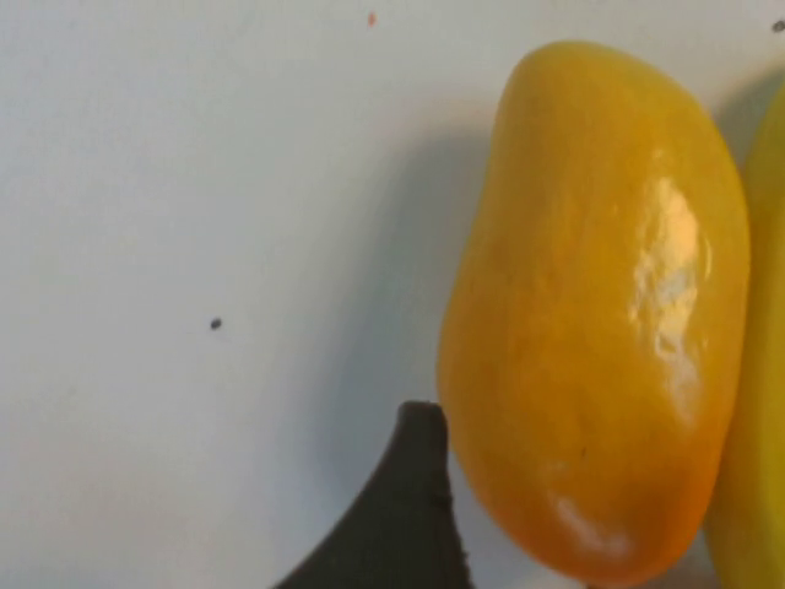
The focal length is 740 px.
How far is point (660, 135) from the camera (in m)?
0.14
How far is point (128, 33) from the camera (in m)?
0.22
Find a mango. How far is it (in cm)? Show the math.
Location: (595, 319)
Edge pixels: (539, 561), (661, 74)
Apparent size = sqrt((661 - 539)**2 + (561 - 74)**2) = 502 px
Real size ~ 10.3 cm
Distance from the camera = focal length * real size / apparent size = 740 * 10.3 / 502 = 15.2 cm
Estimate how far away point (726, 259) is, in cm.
14.5
